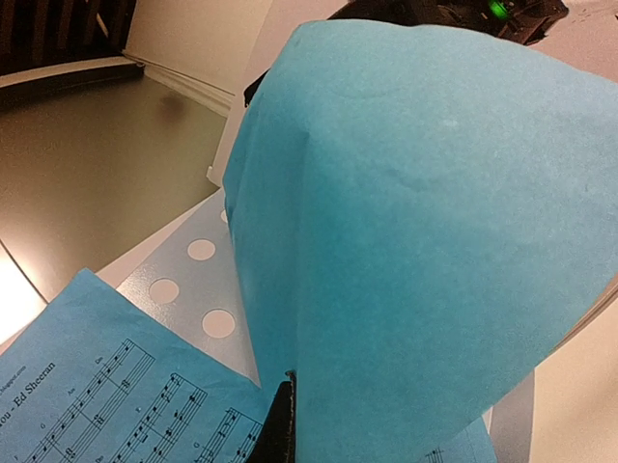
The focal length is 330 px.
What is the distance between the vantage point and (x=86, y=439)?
116 millimetres

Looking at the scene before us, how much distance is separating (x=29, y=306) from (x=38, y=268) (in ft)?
0.29

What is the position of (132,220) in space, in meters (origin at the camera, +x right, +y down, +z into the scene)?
(-0.385, -0.012, 0.689)

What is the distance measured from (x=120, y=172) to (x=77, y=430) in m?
0.81

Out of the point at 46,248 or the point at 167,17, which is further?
the point at 167,17

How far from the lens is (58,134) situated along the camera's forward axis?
2.582ft

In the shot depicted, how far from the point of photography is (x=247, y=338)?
0.17 m

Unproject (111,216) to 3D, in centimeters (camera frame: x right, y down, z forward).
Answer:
(-43.2, -2.1, 66.9)

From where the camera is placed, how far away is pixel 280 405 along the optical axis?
76mm

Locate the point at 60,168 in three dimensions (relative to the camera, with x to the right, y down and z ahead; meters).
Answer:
(-0.632, -0.151, 0.698)

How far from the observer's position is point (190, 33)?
1193mm

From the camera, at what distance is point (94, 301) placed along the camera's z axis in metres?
0.17

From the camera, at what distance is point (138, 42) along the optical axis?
130.0cm

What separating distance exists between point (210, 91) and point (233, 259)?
127.2 cm

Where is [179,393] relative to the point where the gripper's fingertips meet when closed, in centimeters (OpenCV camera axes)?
(-6.2, 3.3, 5.2)

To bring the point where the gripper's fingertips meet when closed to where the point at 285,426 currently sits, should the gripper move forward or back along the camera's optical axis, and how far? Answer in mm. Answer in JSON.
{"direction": "back", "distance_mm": 26}

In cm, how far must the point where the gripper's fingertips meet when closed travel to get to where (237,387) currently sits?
7.4

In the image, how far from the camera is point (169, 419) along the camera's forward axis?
135mm

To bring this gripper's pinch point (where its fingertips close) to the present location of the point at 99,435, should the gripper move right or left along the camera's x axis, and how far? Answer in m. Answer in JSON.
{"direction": "left", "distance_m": 0.100}

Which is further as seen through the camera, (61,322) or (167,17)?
(167,17)

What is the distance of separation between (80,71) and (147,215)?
0.86m

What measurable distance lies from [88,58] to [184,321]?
1.60m

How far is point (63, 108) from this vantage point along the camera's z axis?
88.9cm

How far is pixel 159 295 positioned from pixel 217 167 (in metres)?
0.66

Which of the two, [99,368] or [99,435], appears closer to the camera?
[99,435]

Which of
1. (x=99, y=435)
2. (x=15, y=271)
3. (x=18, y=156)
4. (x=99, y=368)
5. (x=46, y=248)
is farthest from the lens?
(x=18, y=156)

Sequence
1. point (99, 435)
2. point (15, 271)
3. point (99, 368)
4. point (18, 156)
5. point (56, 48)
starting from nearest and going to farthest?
1. point (99, 435)
2. point (99, 368)
3. point (15, 271)
4. point (18, 156)
5. point (56, 48)
